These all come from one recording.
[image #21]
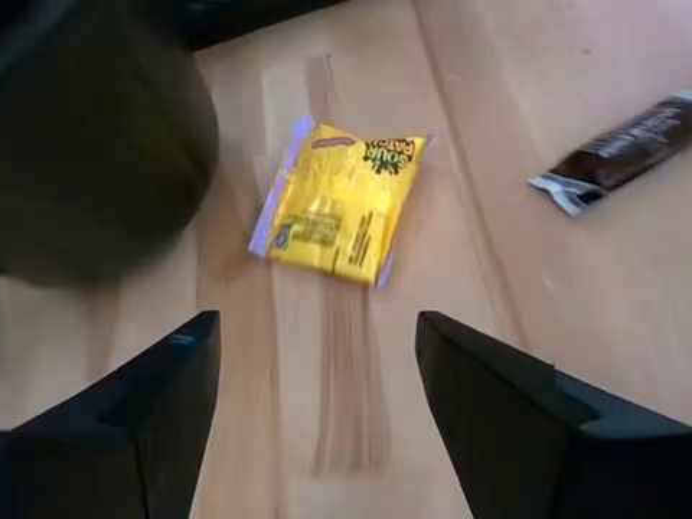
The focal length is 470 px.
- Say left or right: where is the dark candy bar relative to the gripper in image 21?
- right
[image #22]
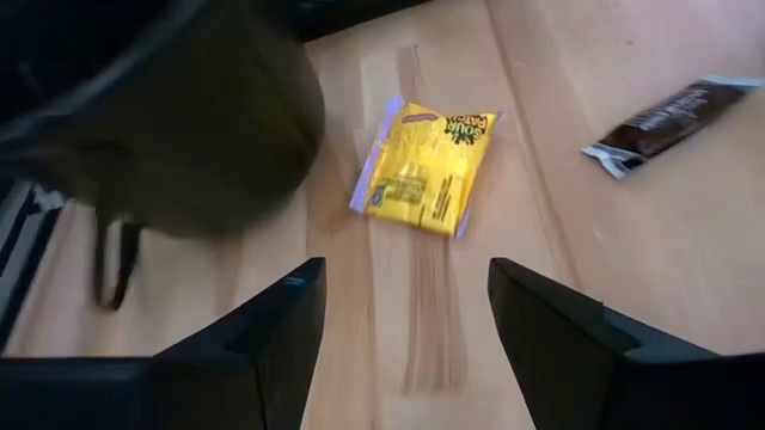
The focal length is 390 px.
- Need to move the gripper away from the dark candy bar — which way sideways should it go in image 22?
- left
